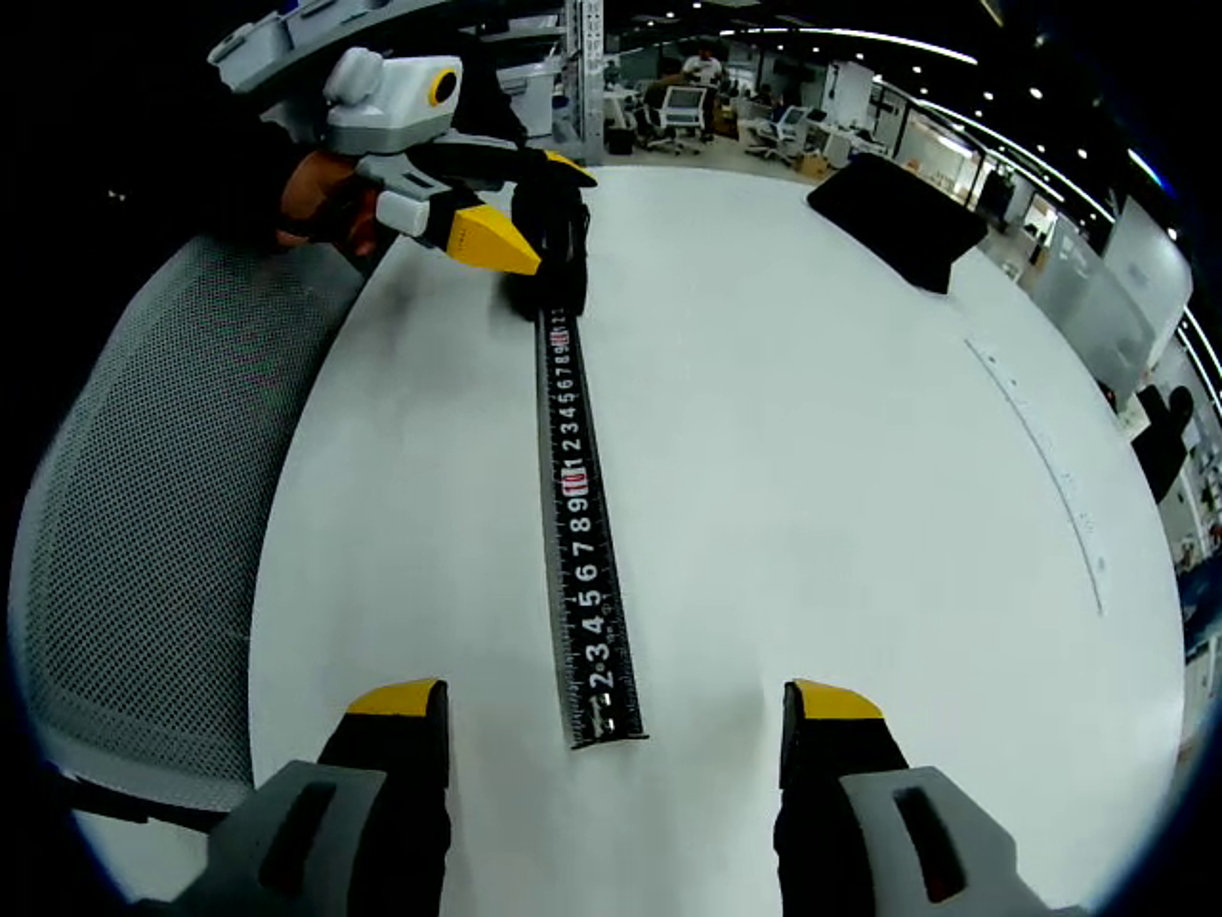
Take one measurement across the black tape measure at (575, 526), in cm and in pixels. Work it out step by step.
Actual size: about 2.6 cm
Endpoints: (544, 531), (608, 521)
Size in the image = sqrt((608 - 544)^2 + (531 - 521)^2) = 65 px
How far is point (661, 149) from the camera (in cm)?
285.1
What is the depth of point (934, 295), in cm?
30.0
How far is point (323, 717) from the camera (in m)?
0.117
